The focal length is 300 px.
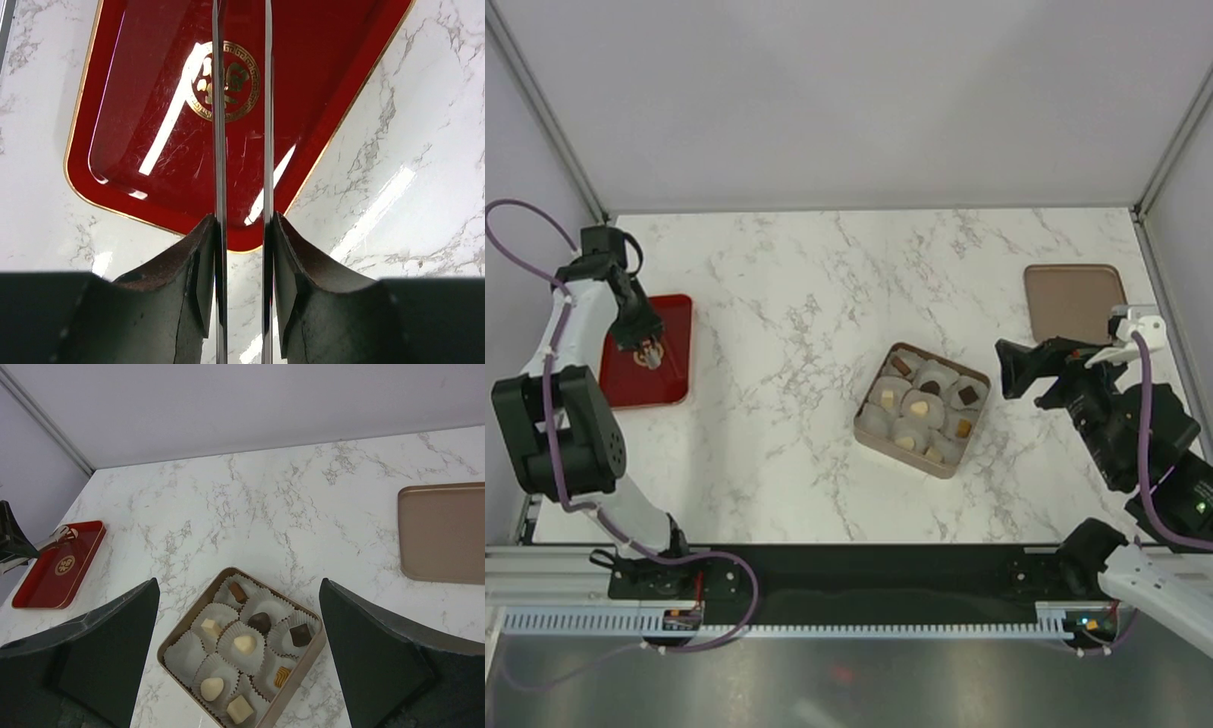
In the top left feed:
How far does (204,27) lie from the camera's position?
0.19 meters

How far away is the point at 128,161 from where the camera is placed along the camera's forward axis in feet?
0.76

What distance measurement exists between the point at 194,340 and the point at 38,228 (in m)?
0.24

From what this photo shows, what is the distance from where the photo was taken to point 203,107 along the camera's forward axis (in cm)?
21.5

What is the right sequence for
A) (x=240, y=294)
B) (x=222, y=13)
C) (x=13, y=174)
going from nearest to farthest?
(x=222, y=13), (x=13, y=174), (x=240, y=294)

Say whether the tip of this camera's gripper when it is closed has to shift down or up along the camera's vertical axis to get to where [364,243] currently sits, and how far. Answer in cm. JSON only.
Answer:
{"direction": "down", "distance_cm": 3.8}

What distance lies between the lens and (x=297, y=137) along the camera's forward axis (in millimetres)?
228

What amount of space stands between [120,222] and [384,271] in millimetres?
256

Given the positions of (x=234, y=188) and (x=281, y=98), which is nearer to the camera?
(x=281, y=98)

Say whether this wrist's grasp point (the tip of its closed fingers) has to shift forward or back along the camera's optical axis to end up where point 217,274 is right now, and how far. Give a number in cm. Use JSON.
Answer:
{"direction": "back", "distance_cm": 2.1}

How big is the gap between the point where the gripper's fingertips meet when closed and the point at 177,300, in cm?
8.8

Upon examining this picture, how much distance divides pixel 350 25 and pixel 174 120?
0.452 feet

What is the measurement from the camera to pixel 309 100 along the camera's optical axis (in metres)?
0.22

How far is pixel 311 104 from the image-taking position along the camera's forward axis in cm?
21.7

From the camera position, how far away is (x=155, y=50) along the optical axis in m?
0.20

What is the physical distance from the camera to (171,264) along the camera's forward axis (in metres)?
0.08

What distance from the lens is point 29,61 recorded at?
199 mm

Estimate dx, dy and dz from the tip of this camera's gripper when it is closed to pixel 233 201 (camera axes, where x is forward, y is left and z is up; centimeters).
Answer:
(10.1, 1.0, 0.3)

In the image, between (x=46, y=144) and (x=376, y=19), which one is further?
(x=46, y=144)

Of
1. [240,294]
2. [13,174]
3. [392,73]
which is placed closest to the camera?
[392,73]

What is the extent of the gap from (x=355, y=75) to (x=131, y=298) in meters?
0.21

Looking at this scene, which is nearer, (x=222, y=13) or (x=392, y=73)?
(x=222, y=13)

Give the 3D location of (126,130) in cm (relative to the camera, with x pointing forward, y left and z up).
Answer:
(22.0, 9.0, 3.9)

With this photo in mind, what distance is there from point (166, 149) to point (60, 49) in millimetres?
95

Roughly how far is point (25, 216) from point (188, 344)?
249mm

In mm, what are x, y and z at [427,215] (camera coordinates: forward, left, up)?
(267, -163, -29)

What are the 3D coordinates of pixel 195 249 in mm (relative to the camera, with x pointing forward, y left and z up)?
(96, 17, -21)
